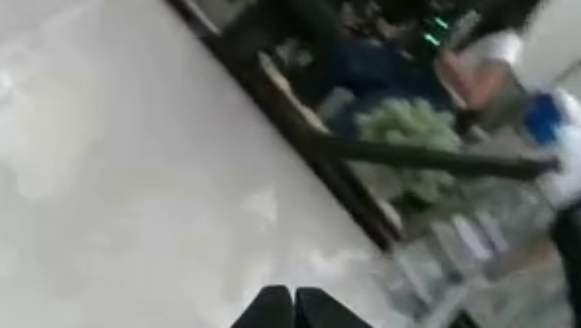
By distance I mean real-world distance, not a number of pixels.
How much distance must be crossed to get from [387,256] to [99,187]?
49.3 cm

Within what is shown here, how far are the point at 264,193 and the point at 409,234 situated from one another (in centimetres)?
26.9

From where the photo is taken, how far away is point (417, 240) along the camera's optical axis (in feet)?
2.58

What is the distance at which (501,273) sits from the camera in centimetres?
77.2

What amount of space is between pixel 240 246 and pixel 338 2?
1.021 ft

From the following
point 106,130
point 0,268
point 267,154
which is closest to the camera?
point 0,268

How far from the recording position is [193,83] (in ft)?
2.11

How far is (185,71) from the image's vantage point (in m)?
0.65

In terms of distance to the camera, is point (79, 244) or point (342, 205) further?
point (342, 205)

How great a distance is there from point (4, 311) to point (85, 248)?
0.08 metres

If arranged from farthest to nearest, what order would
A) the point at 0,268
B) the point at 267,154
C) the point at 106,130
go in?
the point at 267,154, the point at 106,130, the point at 0,268

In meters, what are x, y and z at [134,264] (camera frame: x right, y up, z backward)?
(-0.097, -0.062, -0.384)

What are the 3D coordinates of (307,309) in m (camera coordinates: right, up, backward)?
(0.002, -0.022, -0.095)

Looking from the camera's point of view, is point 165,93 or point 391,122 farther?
point 391,122

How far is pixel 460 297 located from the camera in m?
0.77

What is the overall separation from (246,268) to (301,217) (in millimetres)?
175

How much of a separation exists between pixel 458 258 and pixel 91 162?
0.49 m

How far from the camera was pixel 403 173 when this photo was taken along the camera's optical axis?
0.85 m

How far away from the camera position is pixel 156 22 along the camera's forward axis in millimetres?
663

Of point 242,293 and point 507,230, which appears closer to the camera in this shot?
point 242,293

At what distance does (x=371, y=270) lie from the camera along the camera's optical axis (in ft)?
2.46

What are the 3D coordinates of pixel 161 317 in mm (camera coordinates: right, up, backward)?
(-78, -93, -375)

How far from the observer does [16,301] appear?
0.29m
